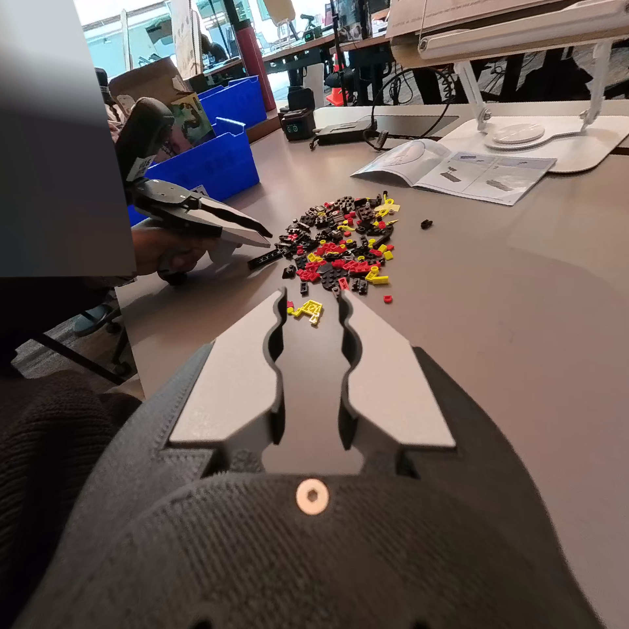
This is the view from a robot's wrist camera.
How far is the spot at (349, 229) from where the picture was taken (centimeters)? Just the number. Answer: 35.6
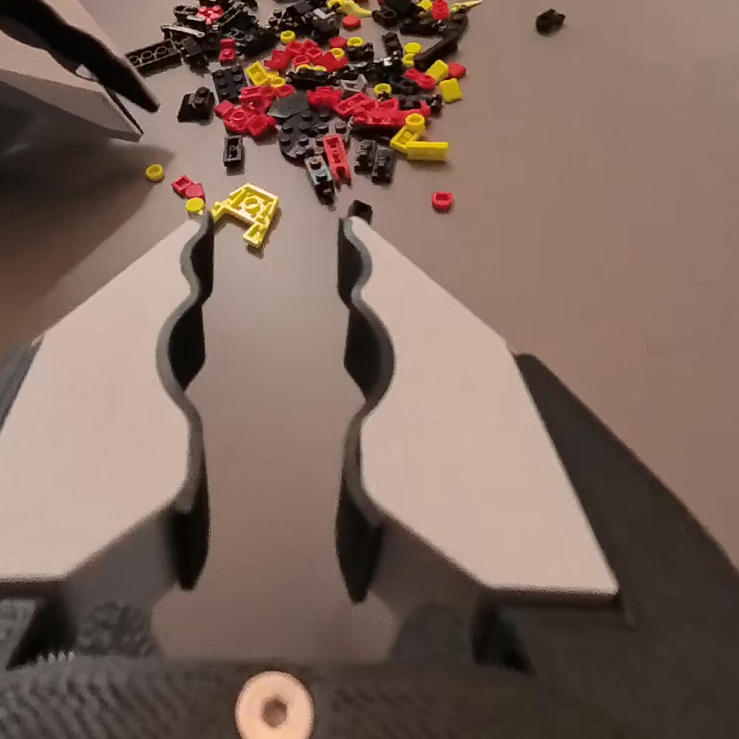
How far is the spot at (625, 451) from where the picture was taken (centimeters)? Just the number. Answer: 8.5
